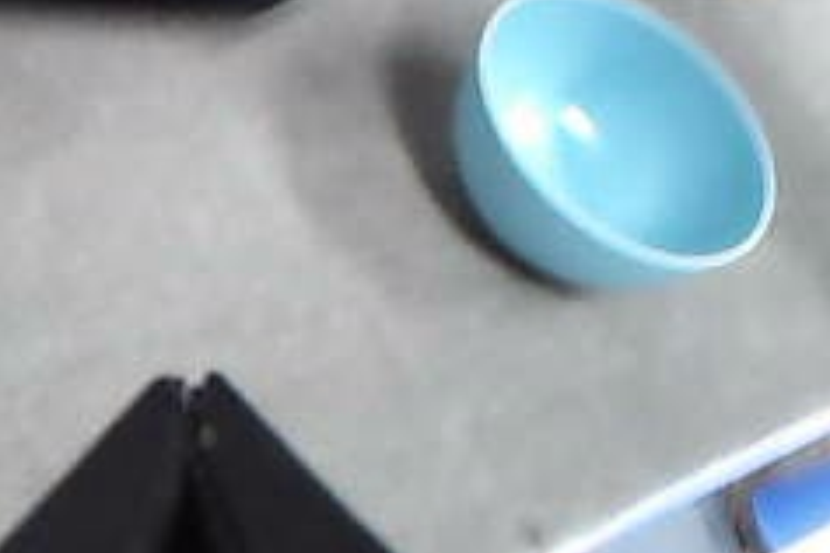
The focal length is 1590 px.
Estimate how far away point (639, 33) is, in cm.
60.6
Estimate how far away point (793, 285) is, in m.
0.639
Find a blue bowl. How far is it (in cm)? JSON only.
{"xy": [618, 166], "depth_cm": 61.2}
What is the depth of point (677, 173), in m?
0.599
